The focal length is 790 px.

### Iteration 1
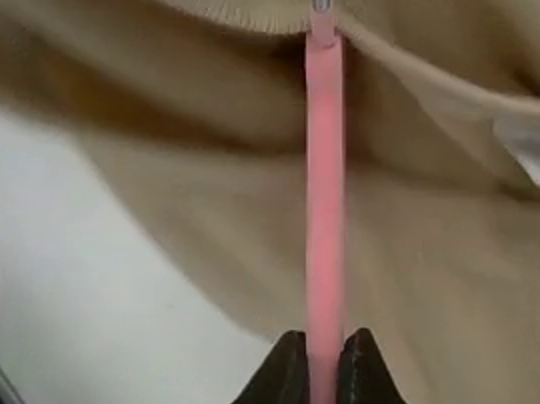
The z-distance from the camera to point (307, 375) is 117 millimeters.
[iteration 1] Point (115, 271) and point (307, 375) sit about 450 millimeters from each other.

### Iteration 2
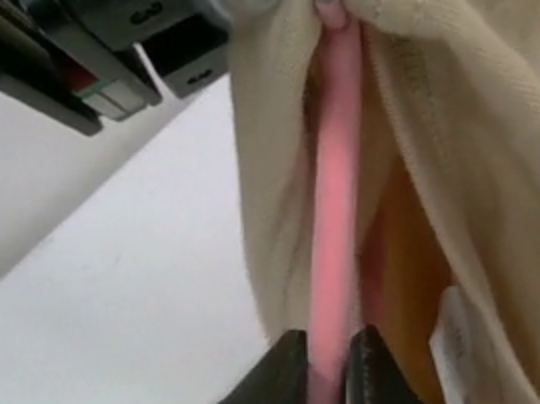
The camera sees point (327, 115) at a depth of 139 millimeters.
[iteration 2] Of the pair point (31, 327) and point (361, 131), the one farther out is point (31, 327).
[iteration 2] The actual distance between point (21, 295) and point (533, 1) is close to 636 millimeters.
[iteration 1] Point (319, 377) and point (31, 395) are 468 millimeters apart.
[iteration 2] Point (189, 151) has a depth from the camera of 754 millimeters.
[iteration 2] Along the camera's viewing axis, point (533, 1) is 134 millimeters out.
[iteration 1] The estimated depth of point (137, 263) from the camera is 546 millimeters.
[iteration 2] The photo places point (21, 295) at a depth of 704 millimeters.
